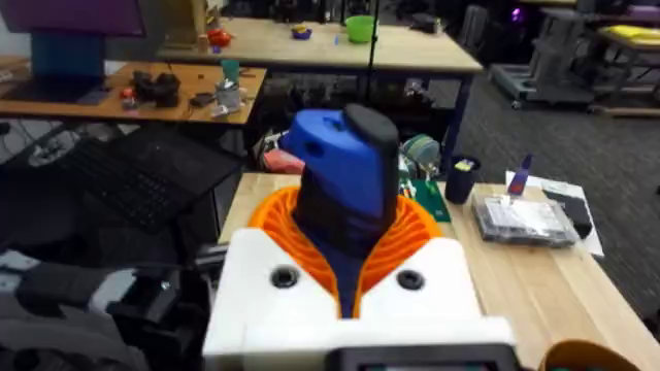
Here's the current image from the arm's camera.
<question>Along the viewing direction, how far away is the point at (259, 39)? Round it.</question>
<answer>~248 centimetres.</answer>
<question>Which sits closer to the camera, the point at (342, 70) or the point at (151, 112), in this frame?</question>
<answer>The point at (151, 112).</answer>
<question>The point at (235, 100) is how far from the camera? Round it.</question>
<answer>~149 centimetres.</answer>
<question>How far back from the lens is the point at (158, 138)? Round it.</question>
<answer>~107 centimetres.</answer>
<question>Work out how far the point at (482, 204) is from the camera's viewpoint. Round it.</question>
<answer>~87 centimetres.</answer>
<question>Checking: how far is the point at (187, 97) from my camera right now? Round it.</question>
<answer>~160 centimetres.</answer>
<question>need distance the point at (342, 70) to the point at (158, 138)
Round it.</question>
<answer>~138 centimetres.</answer>
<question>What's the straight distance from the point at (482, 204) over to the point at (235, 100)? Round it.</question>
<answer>~103 centimetres.</answer>
